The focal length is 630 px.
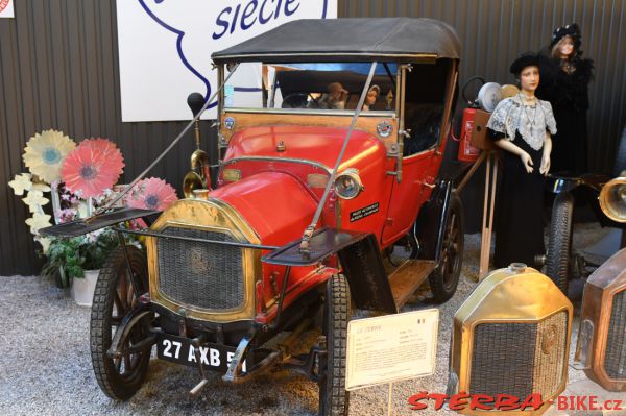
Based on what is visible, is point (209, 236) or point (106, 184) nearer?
point (209, 236)

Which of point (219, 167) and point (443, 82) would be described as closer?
point (219, 167)

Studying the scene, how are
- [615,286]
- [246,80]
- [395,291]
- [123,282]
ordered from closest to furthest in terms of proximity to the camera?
[615,286], [123,282], [395,291], [246,80]

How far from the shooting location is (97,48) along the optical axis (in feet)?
16.2

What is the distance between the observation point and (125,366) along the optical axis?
309 centimetres

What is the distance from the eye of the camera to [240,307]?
2.74 m

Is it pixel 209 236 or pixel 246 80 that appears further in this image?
pixel 246 80

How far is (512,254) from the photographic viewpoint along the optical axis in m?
4.84

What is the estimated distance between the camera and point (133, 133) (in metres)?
5.18

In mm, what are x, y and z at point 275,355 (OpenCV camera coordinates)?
(-164, 650, 2768)

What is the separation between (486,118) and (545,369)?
2666mm

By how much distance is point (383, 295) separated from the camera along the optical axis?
3.20 metres

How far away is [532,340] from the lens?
2199mm

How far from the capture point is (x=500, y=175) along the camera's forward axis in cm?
603

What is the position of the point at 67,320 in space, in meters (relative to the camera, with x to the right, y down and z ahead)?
(-1.64, 0.75, 4.19)

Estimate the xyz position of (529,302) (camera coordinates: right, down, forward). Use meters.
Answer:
(0.75, 0.33, 2.17)

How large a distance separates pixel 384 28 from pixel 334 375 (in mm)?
2093

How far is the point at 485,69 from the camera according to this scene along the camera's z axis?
240 inches

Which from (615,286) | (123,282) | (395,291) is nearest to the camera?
(615,286)

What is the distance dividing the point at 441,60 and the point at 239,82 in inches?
56.2

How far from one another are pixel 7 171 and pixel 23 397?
223cm

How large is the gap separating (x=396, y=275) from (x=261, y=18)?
2.62 metres

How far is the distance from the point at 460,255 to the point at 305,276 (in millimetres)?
2067
